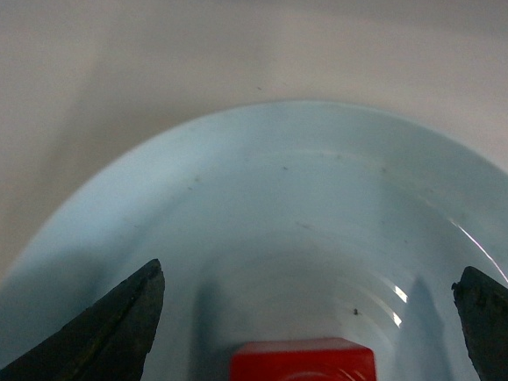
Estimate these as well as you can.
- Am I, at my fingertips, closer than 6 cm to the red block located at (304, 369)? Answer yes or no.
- yes
